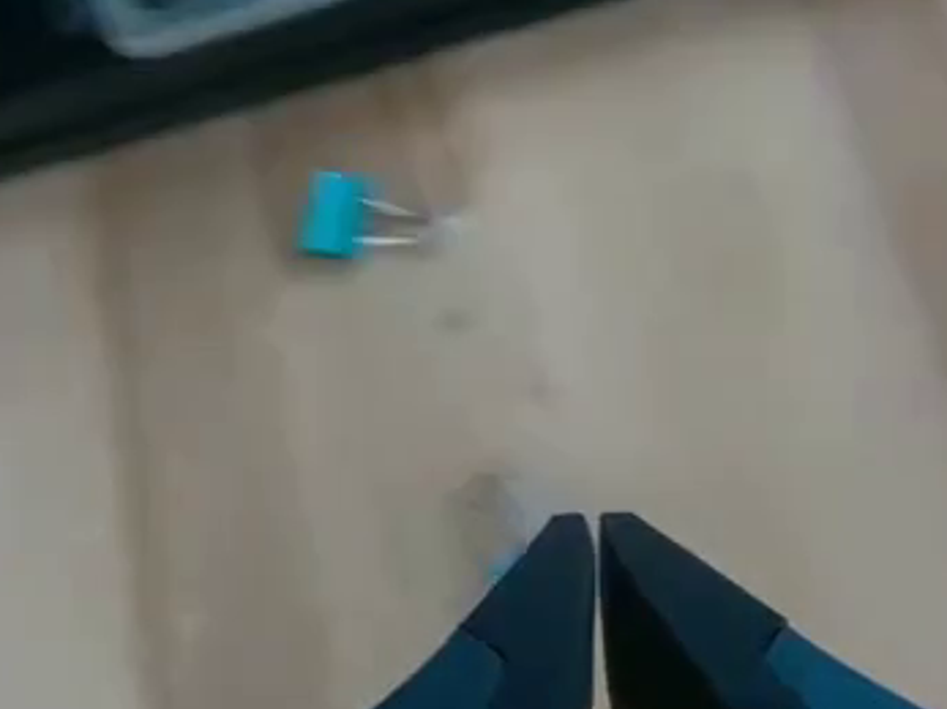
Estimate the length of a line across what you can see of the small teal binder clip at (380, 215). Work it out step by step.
Actual size ≈ 2.3 cm
Edges: (304, 215), (429, 215)
Size in the image = 429 − 304 = 125 px
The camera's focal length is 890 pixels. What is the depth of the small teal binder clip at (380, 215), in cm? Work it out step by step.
Distance = focal length × actual size / size in the image = 890 × 2.3 / 125 = 16.4 cm
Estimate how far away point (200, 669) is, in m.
0.151
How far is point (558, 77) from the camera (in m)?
0.168
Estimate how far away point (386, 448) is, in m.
0.156
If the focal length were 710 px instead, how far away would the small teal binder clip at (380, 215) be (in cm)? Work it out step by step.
Distance = focal length × actual size / size in the image = 710 × 2.3 / 125 = 13.1 cm
